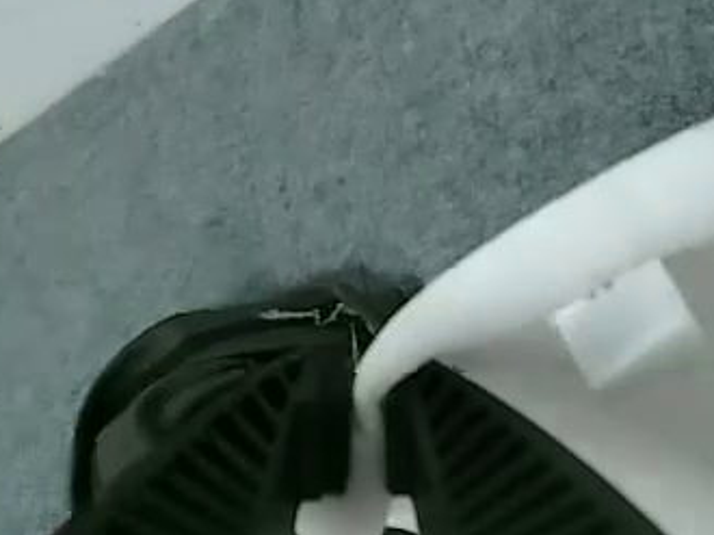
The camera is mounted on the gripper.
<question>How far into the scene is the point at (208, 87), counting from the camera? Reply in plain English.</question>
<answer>The camera depth at the point at (208, 87) is 46.7 cm.</answer>
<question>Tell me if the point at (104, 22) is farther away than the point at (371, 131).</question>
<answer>Yes</answer>
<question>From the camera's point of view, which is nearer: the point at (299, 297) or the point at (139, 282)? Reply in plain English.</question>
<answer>Between the point at (139, 282) and the point at (299, 297), the nearer to the camera turns out to be the point at (299, 297).</answer>
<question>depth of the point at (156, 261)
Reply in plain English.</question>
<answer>From the viewpoint of this photo, the point at (156, 261) is 45.1 cm away.</answer>
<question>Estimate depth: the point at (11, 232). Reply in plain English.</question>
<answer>In camera coordinates, the point at (11, 232) has a depth of 51.6 cm.</answer>
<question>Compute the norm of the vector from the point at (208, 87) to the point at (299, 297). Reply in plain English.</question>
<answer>From the point at (208, 87) to the point at (299, 297) it is 13.5 cm.</answer>
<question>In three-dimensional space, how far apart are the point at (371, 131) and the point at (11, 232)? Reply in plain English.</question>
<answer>Going straight from the point at (371, 131) to the point at (11, 232) covers 21.7 cm.</answer>
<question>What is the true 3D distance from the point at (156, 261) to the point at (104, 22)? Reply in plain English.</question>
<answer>As the crow flies, the point at (156, 261) to the point at (104, 22) is 13.4 cm.</answer>
